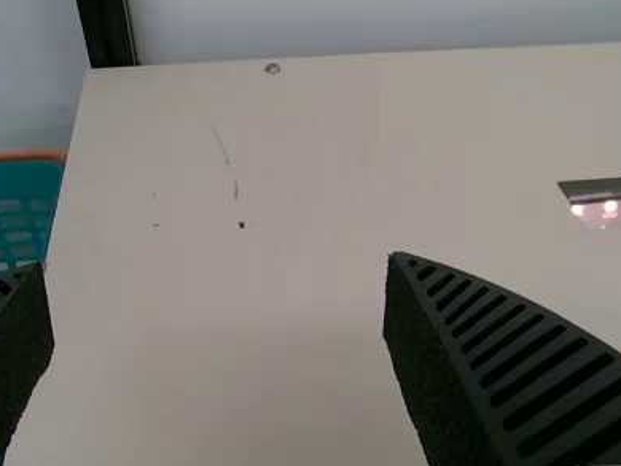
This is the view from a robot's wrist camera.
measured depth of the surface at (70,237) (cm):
41
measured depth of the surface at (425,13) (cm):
63
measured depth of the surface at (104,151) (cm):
47
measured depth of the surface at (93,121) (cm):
50
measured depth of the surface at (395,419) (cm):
34
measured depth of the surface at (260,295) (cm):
39
